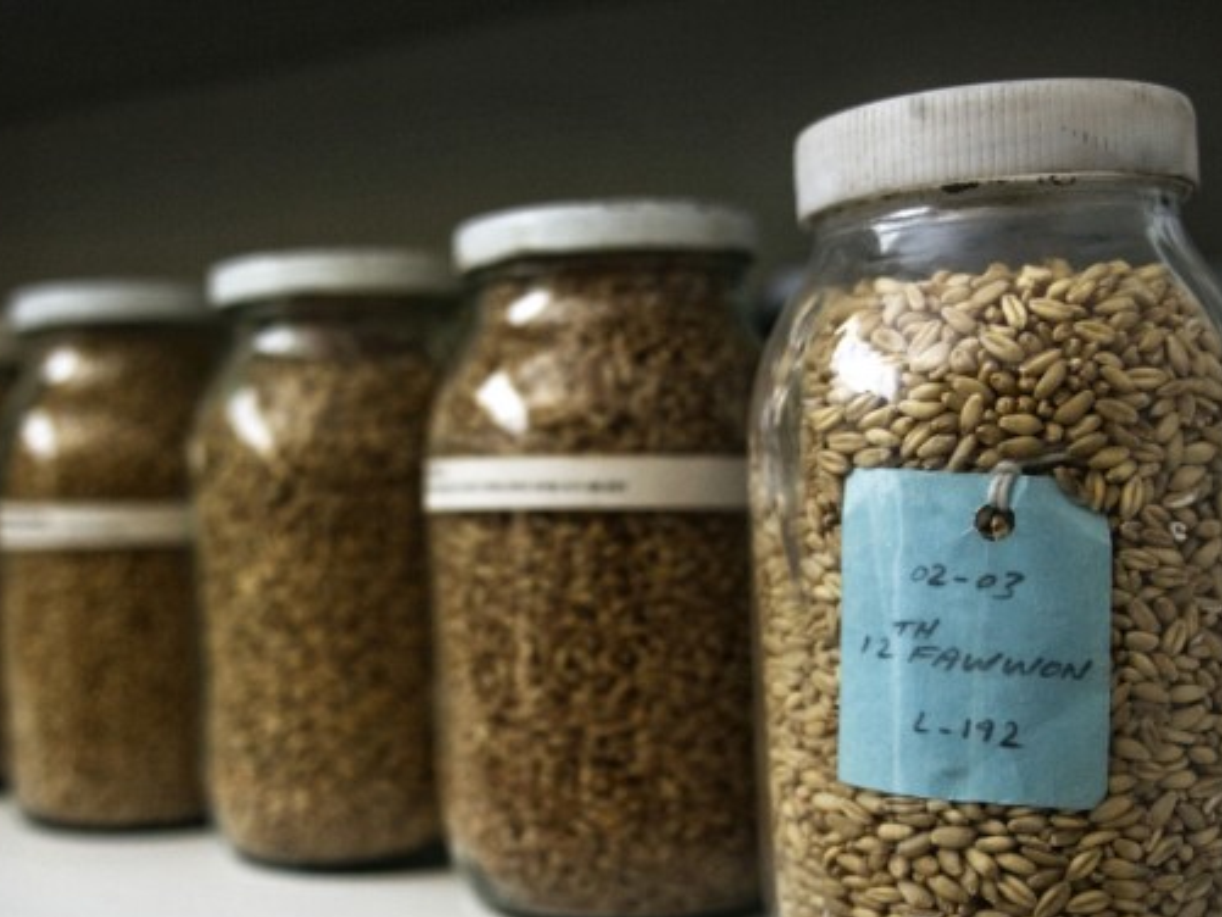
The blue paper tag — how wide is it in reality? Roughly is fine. 44 mm
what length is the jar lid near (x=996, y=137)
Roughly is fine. 66 mm
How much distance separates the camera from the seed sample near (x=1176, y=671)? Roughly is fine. 375 mm
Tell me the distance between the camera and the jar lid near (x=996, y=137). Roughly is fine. 381 mm
